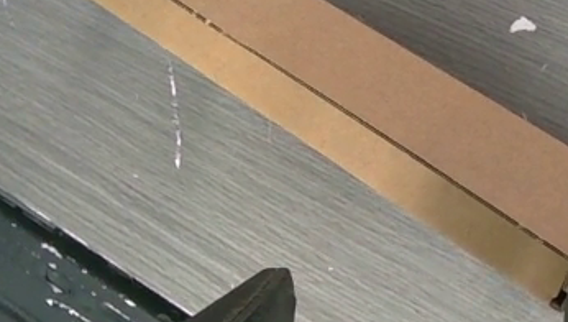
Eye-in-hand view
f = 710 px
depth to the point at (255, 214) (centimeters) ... 34.5
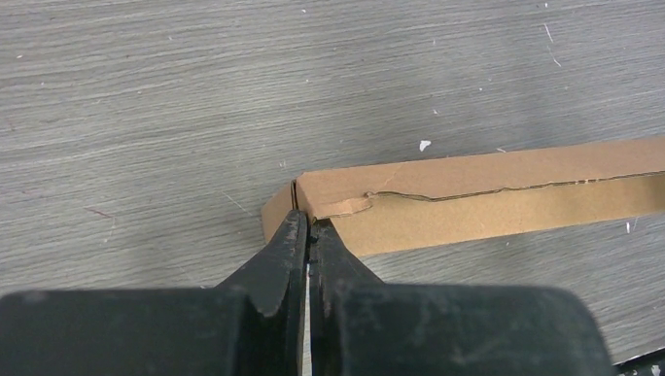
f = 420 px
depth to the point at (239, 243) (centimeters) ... 27.1
